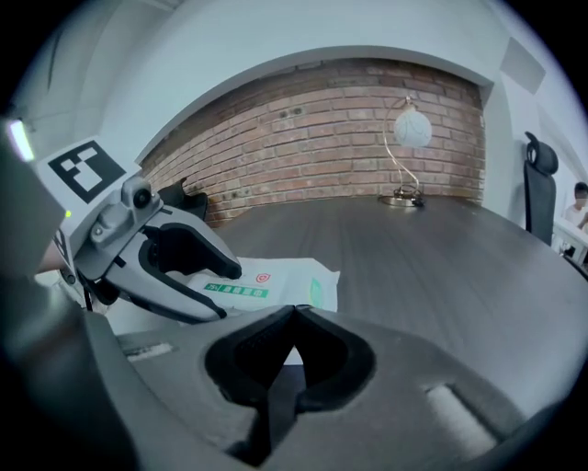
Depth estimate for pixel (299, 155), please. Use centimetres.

about 62.8 cm

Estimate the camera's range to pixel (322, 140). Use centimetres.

about 57.2 cm

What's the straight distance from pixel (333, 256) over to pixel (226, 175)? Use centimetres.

about 82.0 cm

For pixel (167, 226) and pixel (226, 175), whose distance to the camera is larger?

pixel (226, 175)

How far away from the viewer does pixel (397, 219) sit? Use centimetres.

about 34.4 cm

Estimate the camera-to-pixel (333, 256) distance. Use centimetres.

about 24.4 cm

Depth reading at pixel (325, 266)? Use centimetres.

about 22.1 cm

